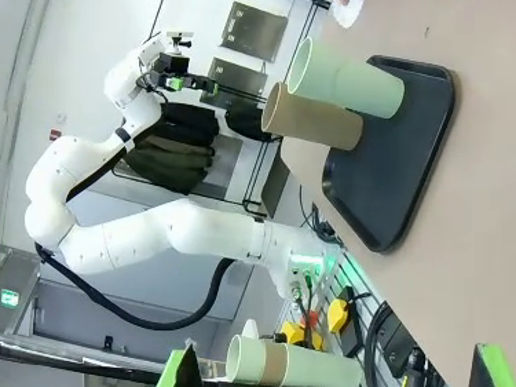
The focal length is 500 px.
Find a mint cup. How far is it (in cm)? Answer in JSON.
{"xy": [328, 77], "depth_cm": 66.9}
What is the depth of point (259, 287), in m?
4.307
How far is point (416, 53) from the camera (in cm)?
72.1
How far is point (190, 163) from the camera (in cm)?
422.9
